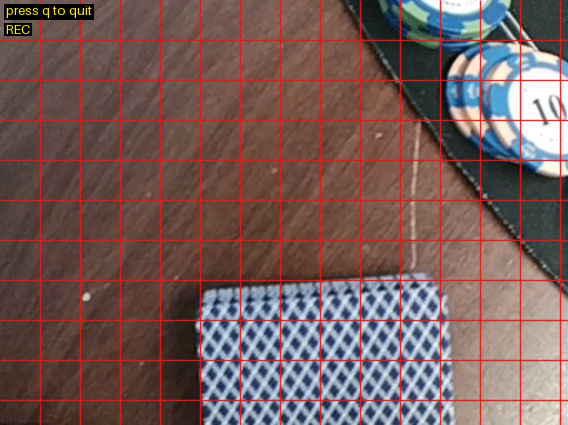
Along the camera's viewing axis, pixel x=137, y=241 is 137 mm out.
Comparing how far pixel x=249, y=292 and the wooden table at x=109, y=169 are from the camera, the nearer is pixel x=249, y=292.
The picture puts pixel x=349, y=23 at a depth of 145 mm.
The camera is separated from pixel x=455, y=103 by 131 mm.
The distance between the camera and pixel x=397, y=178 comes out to 134 mm.
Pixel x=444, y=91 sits 135 mm from the camera.
